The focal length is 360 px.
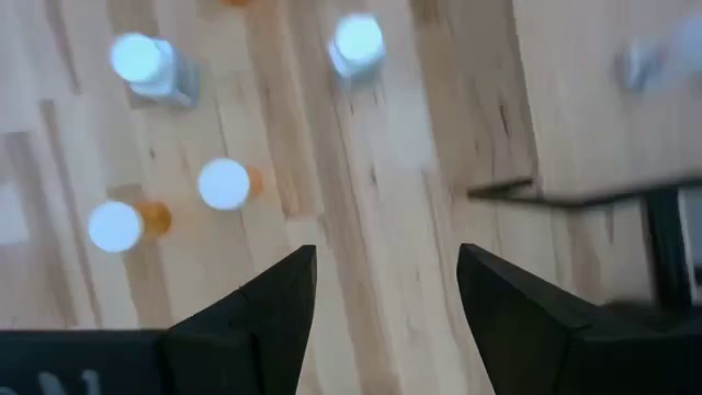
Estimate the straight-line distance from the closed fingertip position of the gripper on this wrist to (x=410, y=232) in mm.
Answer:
287

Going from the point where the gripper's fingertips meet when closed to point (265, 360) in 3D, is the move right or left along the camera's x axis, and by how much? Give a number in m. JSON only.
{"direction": "left", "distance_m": 0.027}

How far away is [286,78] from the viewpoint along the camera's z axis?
0.374m

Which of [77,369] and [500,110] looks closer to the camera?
[77,369]

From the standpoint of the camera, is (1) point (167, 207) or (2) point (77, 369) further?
(1) point (167, 207)

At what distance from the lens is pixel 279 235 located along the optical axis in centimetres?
38.4

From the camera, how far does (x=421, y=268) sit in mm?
395

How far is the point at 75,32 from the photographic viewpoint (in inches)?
14.19

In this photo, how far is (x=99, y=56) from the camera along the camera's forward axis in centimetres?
36.3

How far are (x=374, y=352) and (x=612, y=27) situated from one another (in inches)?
14.30

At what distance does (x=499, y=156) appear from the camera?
391 millimetres

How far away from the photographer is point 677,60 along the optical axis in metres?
0.243

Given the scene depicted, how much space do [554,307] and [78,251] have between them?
454mm

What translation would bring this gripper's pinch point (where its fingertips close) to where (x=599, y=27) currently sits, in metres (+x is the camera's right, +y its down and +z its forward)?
(0.156, -0.136, 0.130)

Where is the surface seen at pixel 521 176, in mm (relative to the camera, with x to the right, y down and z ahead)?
(185, -28, 394)

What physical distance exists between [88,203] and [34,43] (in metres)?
0.170

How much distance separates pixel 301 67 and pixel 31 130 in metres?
0.286

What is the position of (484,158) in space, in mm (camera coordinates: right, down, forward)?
(142, -47, 390)

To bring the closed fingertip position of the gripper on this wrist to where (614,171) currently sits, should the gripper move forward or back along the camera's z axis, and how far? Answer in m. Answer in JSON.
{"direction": "forward", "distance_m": 0.137}

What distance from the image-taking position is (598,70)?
0.791 ft

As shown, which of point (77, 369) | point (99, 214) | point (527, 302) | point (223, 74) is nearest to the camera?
point (77, 369)

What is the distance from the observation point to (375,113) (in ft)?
1.251

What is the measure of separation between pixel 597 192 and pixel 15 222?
1.769 ft

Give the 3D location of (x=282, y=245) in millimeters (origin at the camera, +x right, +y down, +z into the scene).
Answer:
(-79, 48, 385)

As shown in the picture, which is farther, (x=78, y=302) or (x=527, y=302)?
(x=78, y=302)

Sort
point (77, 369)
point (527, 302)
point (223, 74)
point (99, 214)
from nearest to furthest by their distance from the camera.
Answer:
point (77, 369), point (527, 302), point (99, 214), point (223, 74)

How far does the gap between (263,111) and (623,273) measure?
446 millimetres
